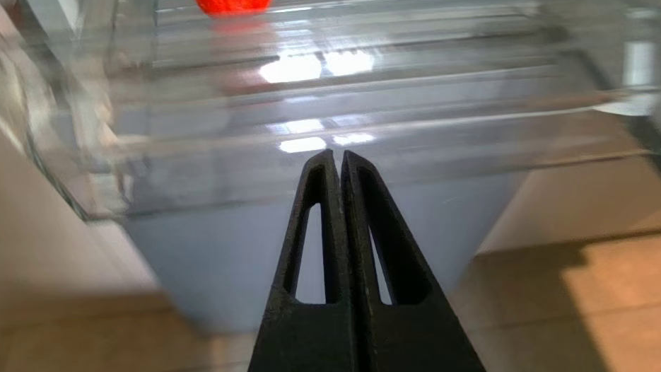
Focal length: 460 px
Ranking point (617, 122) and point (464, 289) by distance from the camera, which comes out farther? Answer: point (464, 289)
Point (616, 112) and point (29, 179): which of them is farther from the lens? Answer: point (29, 179)
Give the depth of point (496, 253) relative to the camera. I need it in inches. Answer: 47.9
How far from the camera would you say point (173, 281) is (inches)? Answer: 29.6
